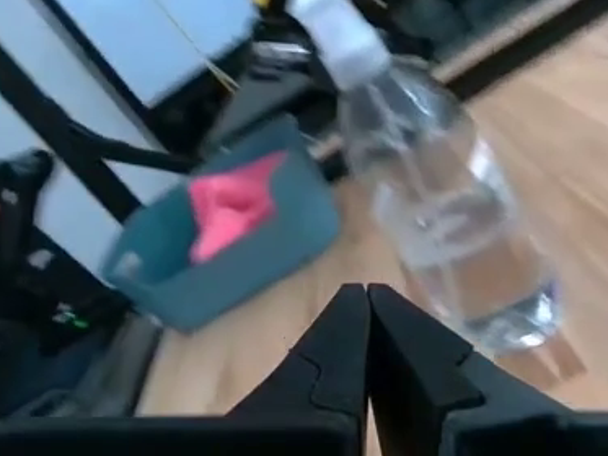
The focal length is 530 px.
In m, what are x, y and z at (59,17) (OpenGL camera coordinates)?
(-1.481, 1.281, -3.206)

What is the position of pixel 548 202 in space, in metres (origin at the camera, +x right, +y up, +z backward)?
(0.203, 0.021, -0.430)

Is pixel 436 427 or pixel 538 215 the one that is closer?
pixel 436 427

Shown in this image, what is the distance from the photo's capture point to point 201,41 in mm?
3331

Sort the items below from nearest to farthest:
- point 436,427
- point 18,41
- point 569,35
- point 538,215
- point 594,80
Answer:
point 436,427 < point 538,215 < point 594,80 < point 569,35 < point 18,41

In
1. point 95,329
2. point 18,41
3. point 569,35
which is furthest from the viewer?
point 18,41

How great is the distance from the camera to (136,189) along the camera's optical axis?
75.0 centimetres

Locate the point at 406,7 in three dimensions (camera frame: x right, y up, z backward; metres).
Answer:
(0.192, 0.412, -0.968)

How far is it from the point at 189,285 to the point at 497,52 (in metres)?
0.52

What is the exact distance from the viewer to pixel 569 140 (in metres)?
0.48

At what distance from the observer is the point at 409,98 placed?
28.1cm

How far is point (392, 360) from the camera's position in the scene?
8.0cm

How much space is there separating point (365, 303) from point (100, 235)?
3.67m

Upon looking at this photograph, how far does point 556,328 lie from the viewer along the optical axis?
13.11 inches

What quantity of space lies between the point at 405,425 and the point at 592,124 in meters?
0.49

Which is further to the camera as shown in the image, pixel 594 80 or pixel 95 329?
pixel 95 329

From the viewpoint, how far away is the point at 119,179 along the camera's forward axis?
0.74 meters

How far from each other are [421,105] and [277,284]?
36.0 centimetres

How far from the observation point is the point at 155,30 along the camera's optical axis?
3292 mm

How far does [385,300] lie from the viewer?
0.309 feet

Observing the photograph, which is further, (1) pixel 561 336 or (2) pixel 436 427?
(1) pixel 561 336

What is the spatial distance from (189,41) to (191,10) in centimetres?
18.7

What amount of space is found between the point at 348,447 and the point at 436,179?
269mm
